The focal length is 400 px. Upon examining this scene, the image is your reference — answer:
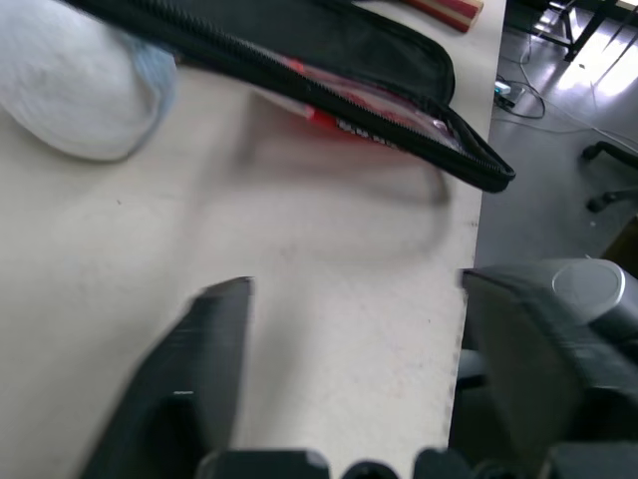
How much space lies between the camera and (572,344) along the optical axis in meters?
0.065

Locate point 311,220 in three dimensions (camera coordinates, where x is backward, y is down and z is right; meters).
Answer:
(-0.207, -0.014, -0.005)

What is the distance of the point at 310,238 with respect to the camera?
201 mm

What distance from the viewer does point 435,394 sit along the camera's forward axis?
168mm

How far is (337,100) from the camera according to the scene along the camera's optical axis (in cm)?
14.1

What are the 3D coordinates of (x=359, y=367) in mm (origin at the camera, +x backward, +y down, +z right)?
(-169, 52, 17)

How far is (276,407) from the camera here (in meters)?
0.153

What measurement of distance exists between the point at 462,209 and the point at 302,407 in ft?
0.493

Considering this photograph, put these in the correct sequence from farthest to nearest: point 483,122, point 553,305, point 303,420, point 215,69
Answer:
1. point 483,122
2. point 303,420
3. point 215,69
4. point 553,305

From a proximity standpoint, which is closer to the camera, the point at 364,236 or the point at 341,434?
the point at 341,434

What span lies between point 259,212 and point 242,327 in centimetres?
11.4

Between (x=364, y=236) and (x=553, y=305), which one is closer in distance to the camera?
(x=553, y=305)

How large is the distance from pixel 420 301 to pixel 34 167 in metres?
0.200

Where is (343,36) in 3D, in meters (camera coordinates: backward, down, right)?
(-0.311, -0.171, 0.018)

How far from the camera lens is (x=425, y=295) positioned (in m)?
0.196

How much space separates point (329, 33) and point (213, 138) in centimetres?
15.6

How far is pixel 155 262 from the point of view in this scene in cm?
17.6

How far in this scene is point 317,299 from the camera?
18.2cm

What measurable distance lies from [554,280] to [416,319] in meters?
0.278

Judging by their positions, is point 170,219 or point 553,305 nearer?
point 553,305

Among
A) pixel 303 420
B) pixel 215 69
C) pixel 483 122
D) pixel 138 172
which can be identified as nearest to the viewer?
pixel 215 69

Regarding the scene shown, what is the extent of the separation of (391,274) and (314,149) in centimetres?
9.1

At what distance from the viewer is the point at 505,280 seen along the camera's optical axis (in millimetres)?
87
